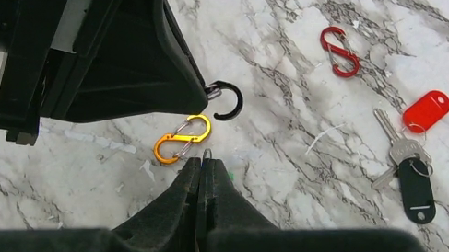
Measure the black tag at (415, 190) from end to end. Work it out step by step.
Physical size ≈ 4.8 cm
Opposite edges: (410, 158), (422, 224)
Size in pixels = √((422 - 410)² + (224 - 158)²) = 67 px
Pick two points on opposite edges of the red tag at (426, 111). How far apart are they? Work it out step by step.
Physical size ≈ 2.1 cm
Opposite edges: (418, 101), (435, 122)
Size in pixels = √((435 - 418)² + (122 - 101)²) = 27 px
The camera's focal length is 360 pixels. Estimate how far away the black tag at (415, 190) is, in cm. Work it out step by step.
Distance = focal length × physical size / size in pixels = 360 × 4.8 / 67 = 25.8 cm
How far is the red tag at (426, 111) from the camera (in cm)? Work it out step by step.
Distance = focal length × physical size / size in pixels = 360 × 2.1 / 27 = 28.0 cm
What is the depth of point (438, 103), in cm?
29.4
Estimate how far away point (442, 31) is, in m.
0.323
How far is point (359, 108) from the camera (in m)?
0.297
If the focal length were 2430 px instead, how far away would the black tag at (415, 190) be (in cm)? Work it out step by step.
Distance = focal length × physical size / size in pixels = 2430 × 4.8 / 67 = 174.1 cm
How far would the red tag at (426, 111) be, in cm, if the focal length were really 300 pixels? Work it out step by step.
Distance = focal length × physical size / size in pixels = 300 × 2.1 / 27 = 23.3 cm
